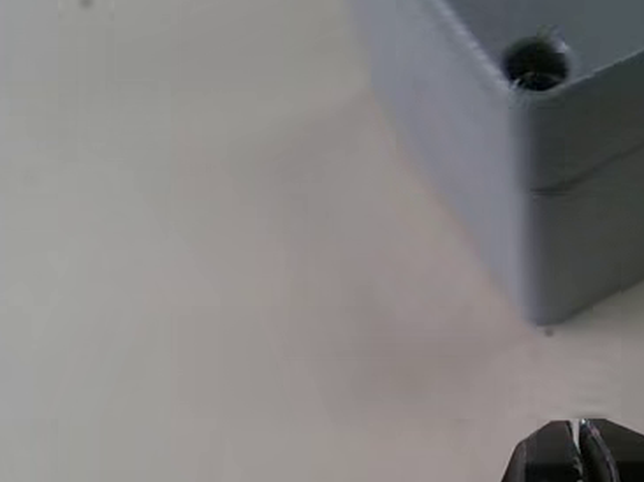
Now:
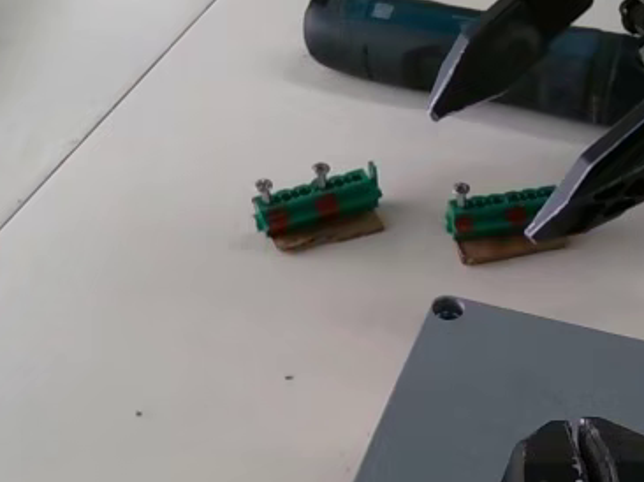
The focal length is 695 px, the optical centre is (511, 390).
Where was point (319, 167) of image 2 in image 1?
out of view
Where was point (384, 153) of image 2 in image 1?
out of view
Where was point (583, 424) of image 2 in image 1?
on the gripper
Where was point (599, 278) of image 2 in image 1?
out of view
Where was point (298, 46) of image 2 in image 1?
out of view
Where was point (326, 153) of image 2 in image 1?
out of view
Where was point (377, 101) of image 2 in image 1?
out of view
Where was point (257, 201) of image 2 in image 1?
out of view
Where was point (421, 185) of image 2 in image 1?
out of view
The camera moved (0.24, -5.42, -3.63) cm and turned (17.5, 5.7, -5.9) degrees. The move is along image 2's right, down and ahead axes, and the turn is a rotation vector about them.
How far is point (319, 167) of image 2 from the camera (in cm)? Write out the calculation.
In image 1: out of view, so can't triangulate
Depth ≈ 25.8 cm
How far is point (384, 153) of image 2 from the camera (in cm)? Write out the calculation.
In image 1: out of view, so can't triangulate
Depth ≈ 30.3 cm
